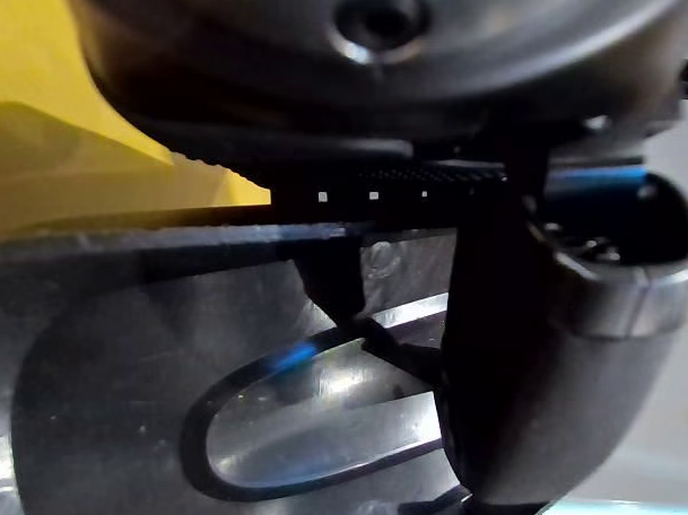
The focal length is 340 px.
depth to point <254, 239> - 7.6 centimeters
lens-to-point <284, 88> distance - 4.7 centimeters
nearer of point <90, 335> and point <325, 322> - point <90, 335>
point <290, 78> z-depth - 4.7 centimeters
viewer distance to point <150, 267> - 6.7 centimeters
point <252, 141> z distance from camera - 5.7 centimeters
